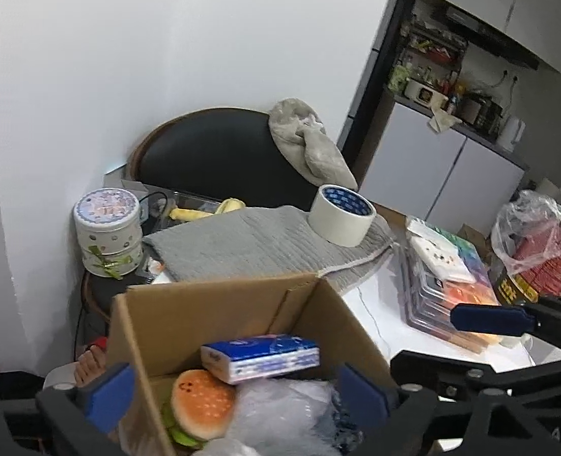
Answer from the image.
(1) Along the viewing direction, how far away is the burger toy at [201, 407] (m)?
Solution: 0.217 m
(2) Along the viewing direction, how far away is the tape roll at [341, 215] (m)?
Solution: 0.492 m
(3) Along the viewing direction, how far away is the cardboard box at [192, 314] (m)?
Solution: 0.237 m
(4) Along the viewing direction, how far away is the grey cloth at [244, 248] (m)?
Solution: 0.432 m
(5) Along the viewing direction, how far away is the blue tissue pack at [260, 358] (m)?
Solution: 0.237 m
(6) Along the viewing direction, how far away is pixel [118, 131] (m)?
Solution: 0.752 m
